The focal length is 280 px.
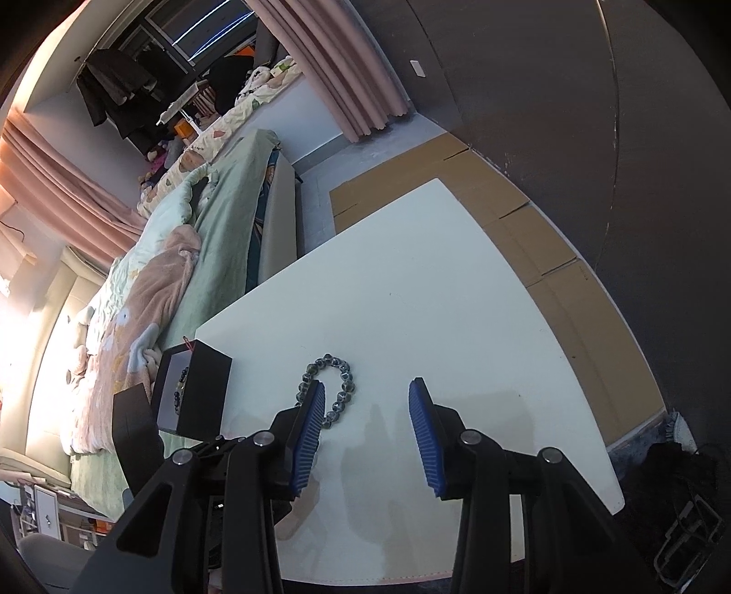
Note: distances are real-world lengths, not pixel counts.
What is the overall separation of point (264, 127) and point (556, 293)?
170.4 centimetres

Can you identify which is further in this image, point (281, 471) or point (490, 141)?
point (490, 141)

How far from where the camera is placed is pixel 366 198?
1.167 metres

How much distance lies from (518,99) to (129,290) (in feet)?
4.643

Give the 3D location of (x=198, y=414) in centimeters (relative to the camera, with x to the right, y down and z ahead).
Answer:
(-19.3, 11.7, 26.7)

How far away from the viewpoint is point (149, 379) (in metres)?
0.408

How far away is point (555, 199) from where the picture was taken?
599 mm

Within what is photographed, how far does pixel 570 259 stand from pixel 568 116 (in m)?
0.387

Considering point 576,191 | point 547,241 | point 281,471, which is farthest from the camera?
point 547,241

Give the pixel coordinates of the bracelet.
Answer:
(346, 391)

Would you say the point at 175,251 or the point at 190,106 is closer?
the point at 175,251

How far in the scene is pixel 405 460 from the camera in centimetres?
18.3

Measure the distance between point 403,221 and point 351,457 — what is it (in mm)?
244

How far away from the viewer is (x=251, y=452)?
0.066 metres

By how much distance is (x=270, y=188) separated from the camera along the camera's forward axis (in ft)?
3.502

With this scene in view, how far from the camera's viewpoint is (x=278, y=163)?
128.1 cm

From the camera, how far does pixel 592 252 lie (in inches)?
20.78

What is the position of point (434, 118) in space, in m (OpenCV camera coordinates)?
(0.361, -1.019, 1.189)
